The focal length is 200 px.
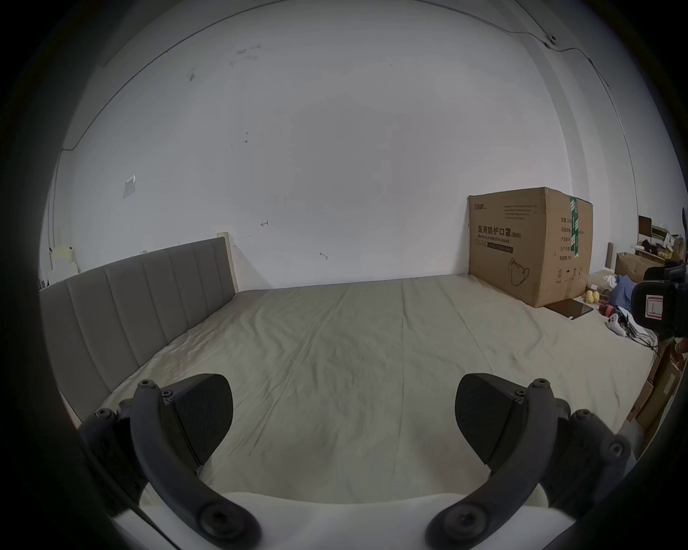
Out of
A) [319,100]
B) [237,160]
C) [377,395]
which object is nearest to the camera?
[377,395]

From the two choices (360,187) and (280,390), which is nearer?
(280,390)

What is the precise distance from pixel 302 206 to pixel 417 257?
73.1 cm

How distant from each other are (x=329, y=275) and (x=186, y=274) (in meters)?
0.763

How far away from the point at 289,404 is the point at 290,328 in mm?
340

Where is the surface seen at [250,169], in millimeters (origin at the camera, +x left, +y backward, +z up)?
(562, -1021, 633)

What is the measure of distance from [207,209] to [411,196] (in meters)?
1.264

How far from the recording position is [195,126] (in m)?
0.901

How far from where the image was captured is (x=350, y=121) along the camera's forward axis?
37.34 inches

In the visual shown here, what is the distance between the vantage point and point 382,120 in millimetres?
942

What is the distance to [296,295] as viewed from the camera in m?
1.020

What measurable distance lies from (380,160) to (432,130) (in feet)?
1.332

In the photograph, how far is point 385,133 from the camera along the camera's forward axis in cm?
96.6

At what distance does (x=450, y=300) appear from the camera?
785 millimetres

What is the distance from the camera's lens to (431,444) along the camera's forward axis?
239 mm

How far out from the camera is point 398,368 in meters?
0.443

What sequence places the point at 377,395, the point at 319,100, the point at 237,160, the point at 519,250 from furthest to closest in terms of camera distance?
the point at 237,160 > the point at 319,100 > the point at 519,250 > the point at 377,395

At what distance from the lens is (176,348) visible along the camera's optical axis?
0.527 m

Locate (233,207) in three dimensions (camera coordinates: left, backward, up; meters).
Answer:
(0.680, -1.076, 0.416)

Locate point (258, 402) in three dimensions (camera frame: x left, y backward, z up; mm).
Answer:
(184, -354, -272)

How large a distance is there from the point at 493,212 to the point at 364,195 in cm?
71.6

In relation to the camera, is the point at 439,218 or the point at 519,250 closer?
the point at 519,250

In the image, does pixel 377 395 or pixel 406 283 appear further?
pixel 406 283
